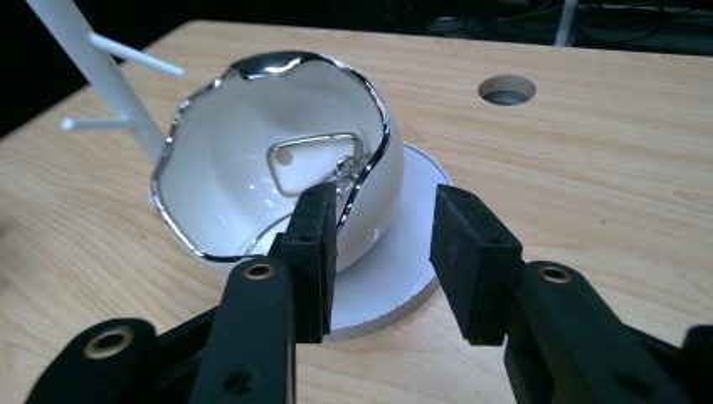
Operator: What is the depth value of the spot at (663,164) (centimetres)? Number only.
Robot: 24.6
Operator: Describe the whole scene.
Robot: A white bowl with a wavy silver rim sits tilted on the round base of a white stand with pegs, and there are shiny metal items inside it. The stand is on a pale wood-grain table with a round hole in it. Two black gripper fingers reach in from the bottom of the view.
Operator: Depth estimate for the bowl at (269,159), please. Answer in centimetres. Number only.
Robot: 25.6
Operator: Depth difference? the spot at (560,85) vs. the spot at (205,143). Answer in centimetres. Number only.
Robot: 9.0
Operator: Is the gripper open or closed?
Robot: It is open.
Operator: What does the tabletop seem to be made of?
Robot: It seems to be made of light-coloured wood or a wood-look laminate.
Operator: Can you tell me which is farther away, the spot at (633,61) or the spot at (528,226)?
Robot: spot at (633,61)
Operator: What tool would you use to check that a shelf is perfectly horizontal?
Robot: A spirit level
